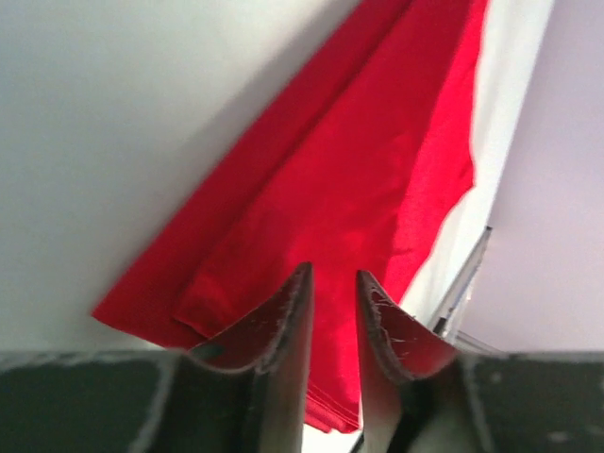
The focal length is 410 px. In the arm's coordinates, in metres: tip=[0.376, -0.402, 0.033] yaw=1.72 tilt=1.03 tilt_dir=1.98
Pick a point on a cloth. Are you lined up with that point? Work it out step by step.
Cloth: pixel (333, 189)
Where the gripper would land if lowered straight down: (297, 260)
Offset right in the image ≈ 0.027 m
Offset up in the image ≈ 0.017 m
Image right, in the arm's axes = (cos(yaw), sin(yaw)) = (cos(1.72), sin(1.72)) = (-0.149, 0.989)
Image up, in the arm's axes = (-sin(yaw), cos(yaw)) = (-0.989, -0.149)
Move = offset right * image right + offset up * image up = 0.027 * (-0.149, 0.989) + 0.017 * (-0.989, -0.149) = (-0.021, 0.024) m
Target = tip + move = (0.376, -0.402) + (-0.021, 0.024) = (0.355, -0.378) m
Length of the move = sqrt((-0.021)^2 + 0.024^2) = 0.032 m
Lined up (within 0.02 m)? 0.032 >= 0.02, so no
